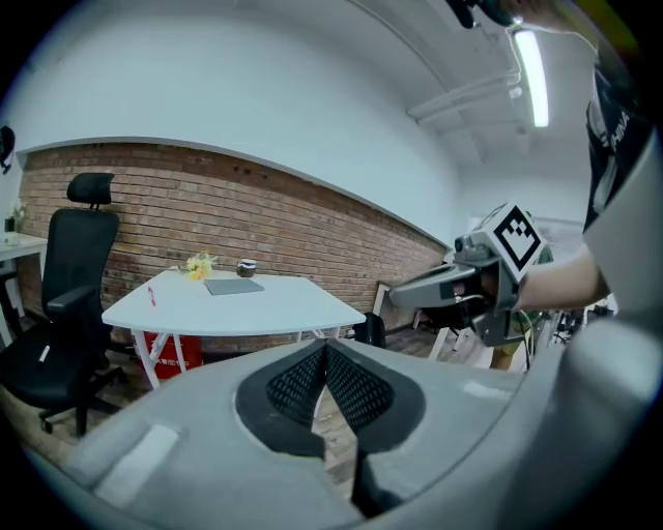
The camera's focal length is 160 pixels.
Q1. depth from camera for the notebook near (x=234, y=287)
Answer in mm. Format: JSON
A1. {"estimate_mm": 585}

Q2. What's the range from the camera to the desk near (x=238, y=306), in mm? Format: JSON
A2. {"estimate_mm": 447}

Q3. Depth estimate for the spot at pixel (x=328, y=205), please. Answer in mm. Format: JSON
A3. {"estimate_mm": 1197}

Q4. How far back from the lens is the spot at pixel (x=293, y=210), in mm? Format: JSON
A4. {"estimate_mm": 1067}

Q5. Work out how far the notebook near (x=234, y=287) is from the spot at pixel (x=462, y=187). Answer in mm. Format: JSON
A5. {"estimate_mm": 3728}

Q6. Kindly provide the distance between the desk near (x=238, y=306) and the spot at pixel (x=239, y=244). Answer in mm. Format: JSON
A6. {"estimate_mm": 606}

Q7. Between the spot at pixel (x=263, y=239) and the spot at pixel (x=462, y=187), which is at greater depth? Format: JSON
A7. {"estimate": "spot at pixel (x=462, y=187)"}

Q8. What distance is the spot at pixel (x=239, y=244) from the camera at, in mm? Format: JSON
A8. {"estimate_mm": 922}

